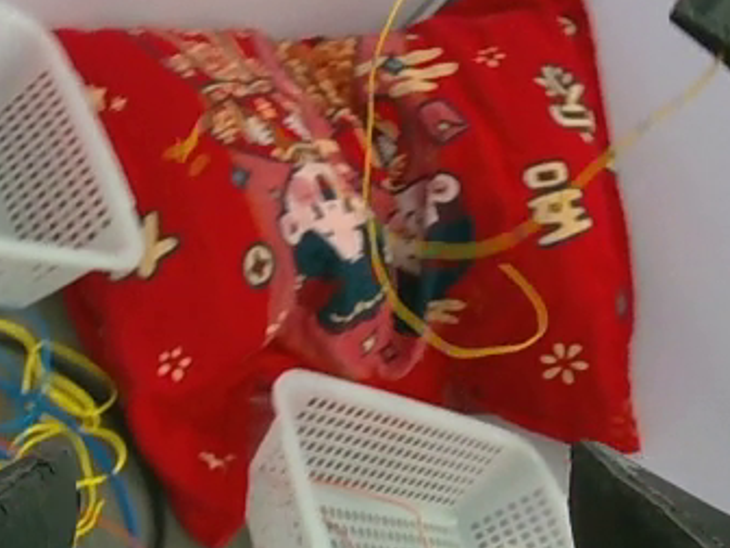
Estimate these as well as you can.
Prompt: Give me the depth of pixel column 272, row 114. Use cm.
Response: About 73 centimeters.

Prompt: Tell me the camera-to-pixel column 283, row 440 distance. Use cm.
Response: About 57 centimeters.

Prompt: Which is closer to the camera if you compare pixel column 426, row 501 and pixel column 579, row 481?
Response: Pixel column 579, row 481.

